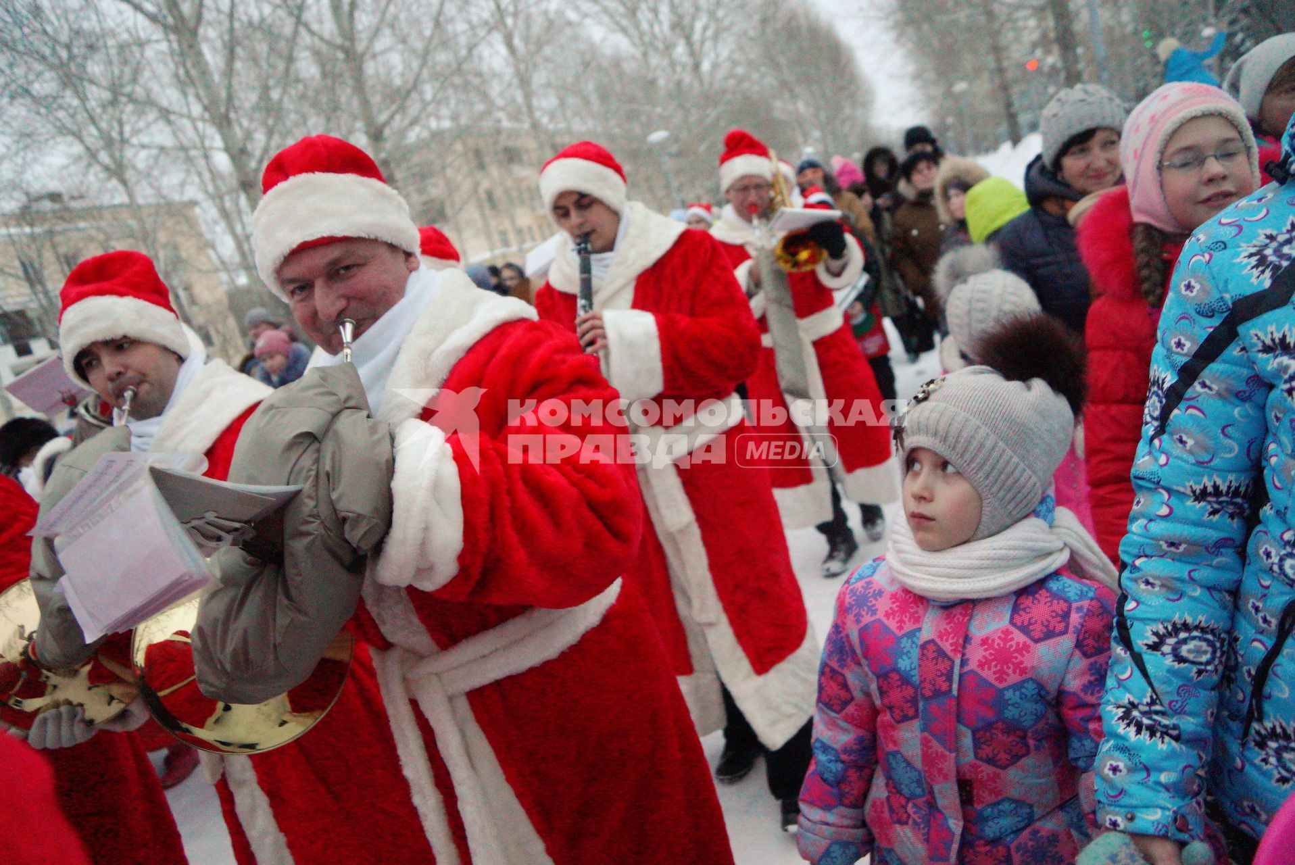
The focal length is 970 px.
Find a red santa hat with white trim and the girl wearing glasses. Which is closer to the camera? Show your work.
Red santa hat with white trim: pixel (324, 203), depth ≈ 138.0 cm
Girl wearing glasses: pixel (1140, 264), depth ≈ 175.0 cm
Comparison: 138.0 < 175.0
Closer to the camera: red santa hat with white trim
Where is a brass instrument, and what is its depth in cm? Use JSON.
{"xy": [216, 715], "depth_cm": 132.6}
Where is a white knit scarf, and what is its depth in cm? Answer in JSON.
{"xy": [997, 559], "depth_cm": 133.8}
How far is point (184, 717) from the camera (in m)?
1.342
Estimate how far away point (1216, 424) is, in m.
1.117
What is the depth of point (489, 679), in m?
1.383
